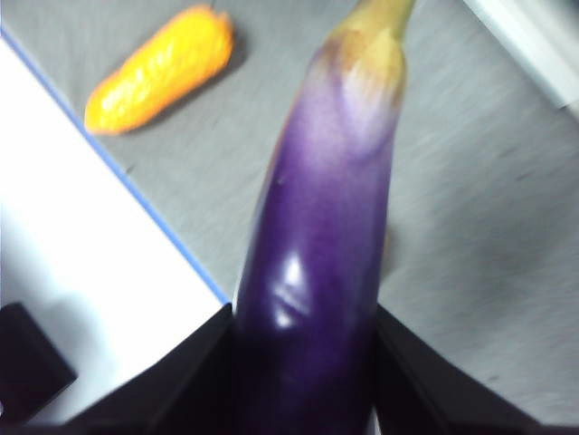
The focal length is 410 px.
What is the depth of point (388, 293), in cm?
34.0
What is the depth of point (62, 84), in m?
0.359
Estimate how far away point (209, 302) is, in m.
0.343
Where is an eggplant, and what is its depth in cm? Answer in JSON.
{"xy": [306, 294], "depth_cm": 8.7}
